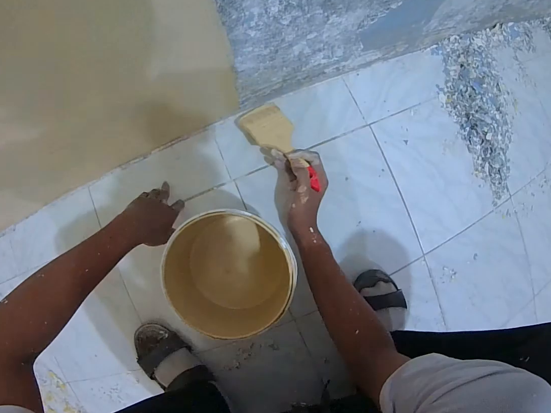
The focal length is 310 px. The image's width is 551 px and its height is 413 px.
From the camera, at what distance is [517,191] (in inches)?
23.89

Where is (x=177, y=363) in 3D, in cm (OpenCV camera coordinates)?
(-19.4, 32.3, 55.2)

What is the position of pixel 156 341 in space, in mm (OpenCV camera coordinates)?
(-236, 278, 555)

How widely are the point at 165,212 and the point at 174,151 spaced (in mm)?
167

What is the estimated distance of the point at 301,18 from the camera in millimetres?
353

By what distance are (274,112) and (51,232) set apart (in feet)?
1.854

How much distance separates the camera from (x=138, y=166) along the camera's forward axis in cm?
59.4

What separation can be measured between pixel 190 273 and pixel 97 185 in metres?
0.283

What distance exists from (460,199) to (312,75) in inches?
16.56

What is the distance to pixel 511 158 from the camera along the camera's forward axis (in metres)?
0.613

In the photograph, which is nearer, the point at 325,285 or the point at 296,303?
the point at 325,285

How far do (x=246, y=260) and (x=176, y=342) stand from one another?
23.1cm

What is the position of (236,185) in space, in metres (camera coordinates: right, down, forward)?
(-0.076, -0.041, 0.600)

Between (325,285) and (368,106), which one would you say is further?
(368,106)

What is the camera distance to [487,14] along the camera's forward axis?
1.690 ft

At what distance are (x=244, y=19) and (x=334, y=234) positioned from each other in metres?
0.423

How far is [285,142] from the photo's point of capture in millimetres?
539

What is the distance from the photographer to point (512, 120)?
61.7 cm

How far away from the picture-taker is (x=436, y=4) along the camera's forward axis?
412mm

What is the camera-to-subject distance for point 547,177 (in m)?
0.613
